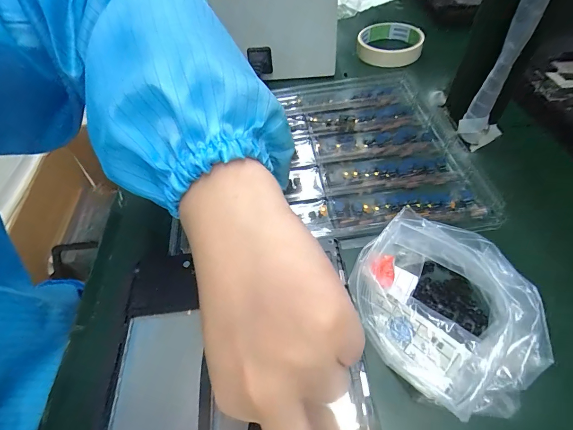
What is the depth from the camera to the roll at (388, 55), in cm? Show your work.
Opposite edges: (356, 44), (423, 44)
Actual span parallel to the image plane ~ 9.2 cm
Span in the image = 423 - 356 = 67 px
Focal length ~ 330 px
Distance from the camera = focal length * actual span / span in the image = 330 * 9.2 / 67 = 45.3 cm
